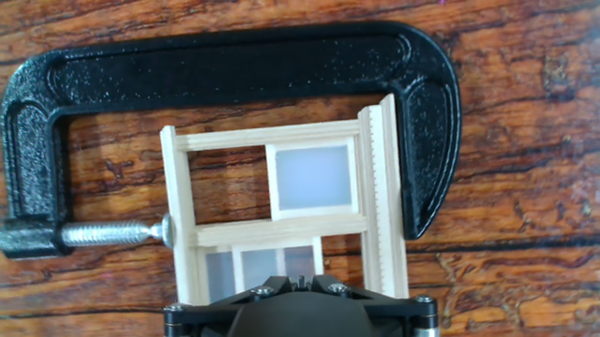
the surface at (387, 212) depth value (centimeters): 27.1
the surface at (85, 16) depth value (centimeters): 28.6
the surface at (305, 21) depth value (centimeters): 28.2
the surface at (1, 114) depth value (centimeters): 27.9
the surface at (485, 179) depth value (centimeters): 28.8
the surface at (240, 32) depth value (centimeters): 27.2
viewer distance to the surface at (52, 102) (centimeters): 27.4
